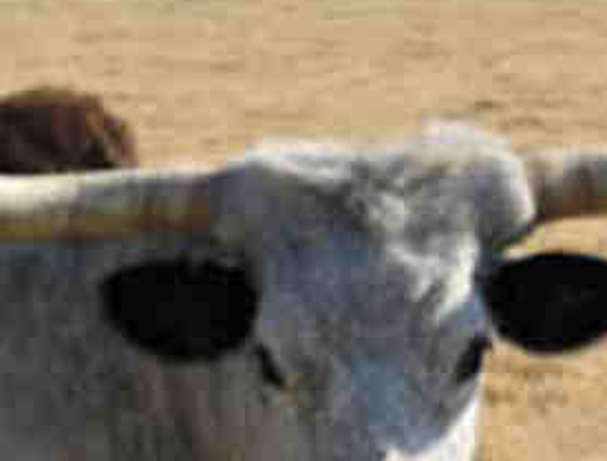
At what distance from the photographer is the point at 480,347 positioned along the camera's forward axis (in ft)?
12.5

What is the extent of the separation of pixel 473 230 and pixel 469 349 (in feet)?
0.80

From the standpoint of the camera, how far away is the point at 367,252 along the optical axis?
148 inches

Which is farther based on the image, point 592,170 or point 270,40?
point 270,40

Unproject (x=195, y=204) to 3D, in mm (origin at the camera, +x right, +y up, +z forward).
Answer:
(-197, 48, 4020)

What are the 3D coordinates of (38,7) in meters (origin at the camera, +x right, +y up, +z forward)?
(-3.72, 3.12, 31.05)

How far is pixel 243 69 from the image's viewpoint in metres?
23.0

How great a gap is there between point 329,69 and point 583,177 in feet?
61.4

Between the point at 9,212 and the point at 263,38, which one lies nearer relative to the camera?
the point at 9,212

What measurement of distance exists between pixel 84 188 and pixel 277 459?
65cm

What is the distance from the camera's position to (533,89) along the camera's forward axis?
67.1 feet

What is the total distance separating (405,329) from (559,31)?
2270 centimetres

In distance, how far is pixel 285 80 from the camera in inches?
863

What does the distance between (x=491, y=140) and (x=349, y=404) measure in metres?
0.84

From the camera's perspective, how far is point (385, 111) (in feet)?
63.7

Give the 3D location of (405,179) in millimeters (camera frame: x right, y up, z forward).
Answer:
(181, 90, 3918)

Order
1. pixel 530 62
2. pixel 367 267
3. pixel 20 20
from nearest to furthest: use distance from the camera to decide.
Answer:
pixel 367 267 < pixel 530 62 < pixel 20 20

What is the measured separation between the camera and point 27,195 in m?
4.03

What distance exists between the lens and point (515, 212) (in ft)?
13.2

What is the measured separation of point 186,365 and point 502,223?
632 millimetres

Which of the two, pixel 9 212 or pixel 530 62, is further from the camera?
pixel 530 62

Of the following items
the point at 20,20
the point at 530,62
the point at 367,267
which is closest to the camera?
the point at 367,267

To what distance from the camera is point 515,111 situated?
1884 centimetres
